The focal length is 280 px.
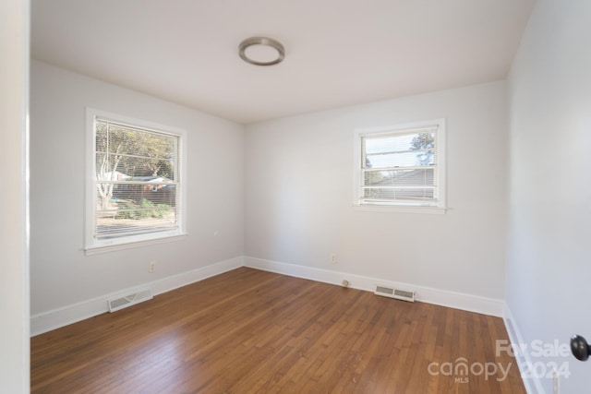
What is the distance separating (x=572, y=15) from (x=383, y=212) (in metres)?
2.60

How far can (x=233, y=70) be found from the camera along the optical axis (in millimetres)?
2748

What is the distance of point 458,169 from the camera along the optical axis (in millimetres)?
3180

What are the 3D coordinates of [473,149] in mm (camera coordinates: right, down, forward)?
(1982, -525, 3096)

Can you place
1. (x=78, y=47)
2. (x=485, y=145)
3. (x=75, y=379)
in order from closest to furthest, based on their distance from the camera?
1. (x=75, y=379)
2. (x=78, y=47)
3. (x=485, y=145)

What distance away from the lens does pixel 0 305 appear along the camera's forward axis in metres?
0.38

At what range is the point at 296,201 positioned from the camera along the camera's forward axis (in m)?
4.34

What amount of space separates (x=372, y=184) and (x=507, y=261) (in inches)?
65.8

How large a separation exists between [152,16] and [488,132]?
3.32 meters

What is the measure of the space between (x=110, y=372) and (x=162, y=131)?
270 cm

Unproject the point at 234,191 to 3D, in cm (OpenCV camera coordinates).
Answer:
(-105, -9, 473)

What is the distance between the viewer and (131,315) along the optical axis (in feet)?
9.74

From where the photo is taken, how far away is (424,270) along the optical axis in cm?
337

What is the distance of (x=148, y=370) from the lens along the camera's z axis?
2.08 m

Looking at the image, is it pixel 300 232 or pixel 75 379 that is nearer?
pixel 75 379

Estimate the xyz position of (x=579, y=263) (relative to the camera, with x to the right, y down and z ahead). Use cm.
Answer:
(119, 28, 116)

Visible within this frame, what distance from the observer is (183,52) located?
2406mm

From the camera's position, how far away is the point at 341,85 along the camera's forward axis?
312cm

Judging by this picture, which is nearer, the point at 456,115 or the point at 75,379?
the point at 75,379

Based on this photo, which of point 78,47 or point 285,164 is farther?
point 285,164

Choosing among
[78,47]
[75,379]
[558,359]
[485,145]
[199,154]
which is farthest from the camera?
[199,154]

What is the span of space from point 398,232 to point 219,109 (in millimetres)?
2995

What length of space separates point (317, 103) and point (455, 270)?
8.81ft
